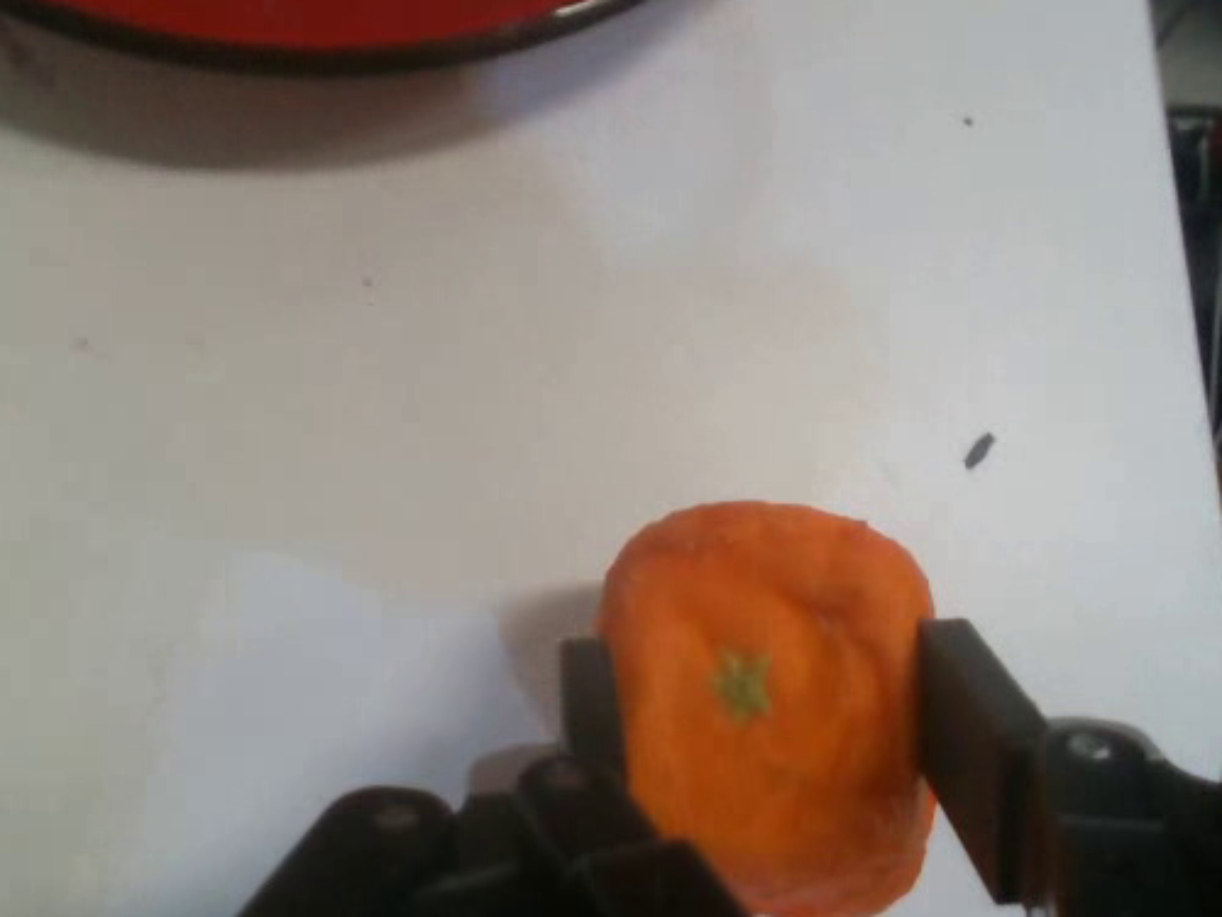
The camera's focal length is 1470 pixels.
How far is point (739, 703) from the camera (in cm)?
17.8
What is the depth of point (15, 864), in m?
0.250
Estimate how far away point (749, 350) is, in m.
0.278
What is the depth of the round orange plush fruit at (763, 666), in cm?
18.9
